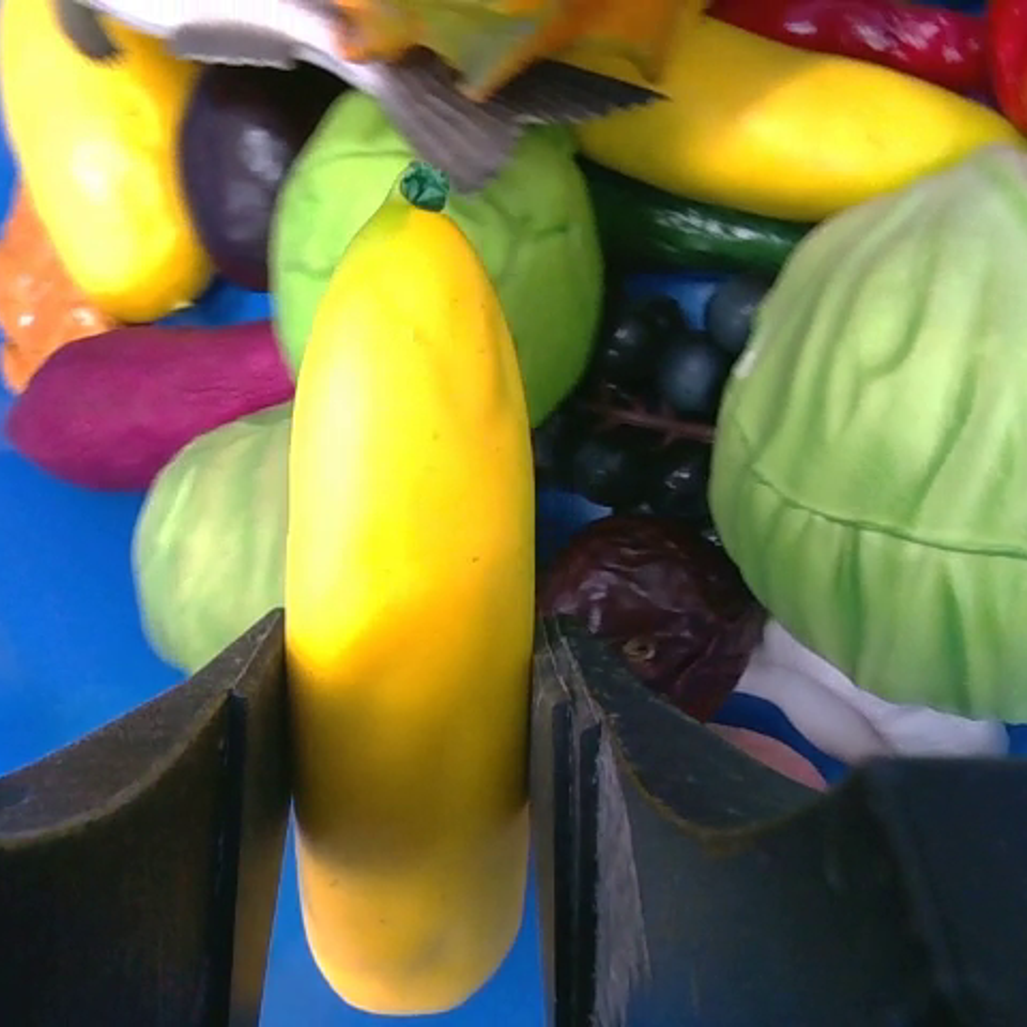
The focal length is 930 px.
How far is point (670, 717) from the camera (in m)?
0.097
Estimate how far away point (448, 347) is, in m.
0.110
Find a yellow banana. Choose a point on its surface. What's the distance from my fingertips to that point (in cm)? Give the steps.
Where the fingertips would meet: pixel (416, 630), depth ≈ 14.9 cm
Yellow banana: pixel (411, 482), depth ≈ 11.0 cm
Forward = object depth − fingertip depth = 11.0 − 14.9 = -3.9 cm
Right of the fingertips ≈ 0.2 cm
Down from the fingertips ≈ -2.2 cm
Total distance = √(forward² + right² + down²) = √((-3.9)² + 0.2² + (-2.2)²) = 4.5 cm
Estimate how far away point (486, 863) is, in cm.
13.6
